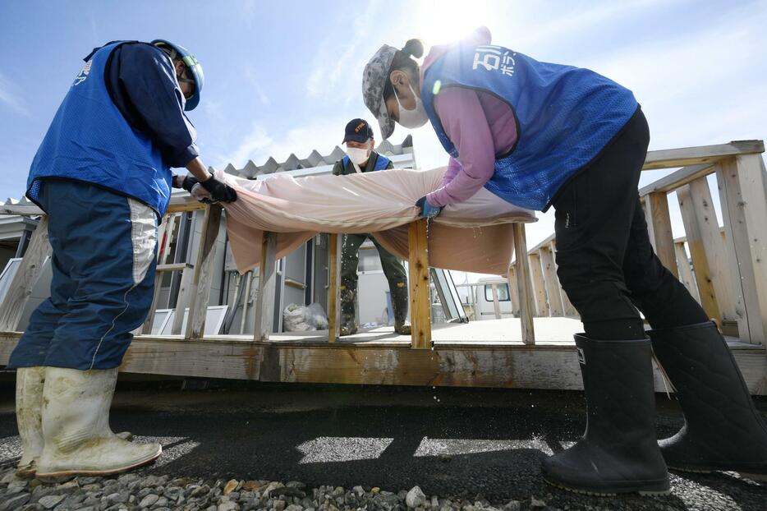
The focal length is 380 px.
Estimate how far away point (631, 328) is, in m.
0.825
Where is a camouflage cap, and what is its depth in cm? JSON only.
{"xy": [377, 87], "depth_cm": 125.0}
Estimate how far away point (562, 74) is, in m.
0.918
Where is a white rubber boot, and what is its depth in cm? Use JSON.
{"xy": [84, 426], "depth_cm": 96.0}
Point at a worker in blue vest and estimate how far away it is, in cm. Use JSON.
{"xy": [103, 246], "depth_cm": 98.6}
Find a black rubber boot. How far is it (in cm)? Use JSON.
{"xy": [614, 424], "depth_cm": 81.3}
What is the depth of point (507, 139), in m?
0.959
